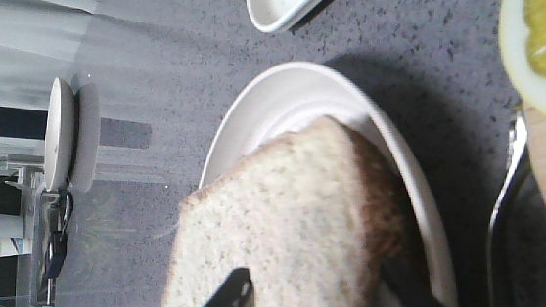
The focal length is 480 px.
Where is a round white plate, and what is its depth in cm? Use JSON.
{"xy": [60, 128], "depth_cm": 85.9}
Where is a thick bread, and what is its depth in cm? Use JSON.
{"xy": [309, 211], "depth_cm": 15.1}
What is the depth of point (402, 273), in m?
0.11
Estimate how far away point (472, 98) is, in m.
0.15
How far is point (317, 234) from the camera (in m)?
0.15
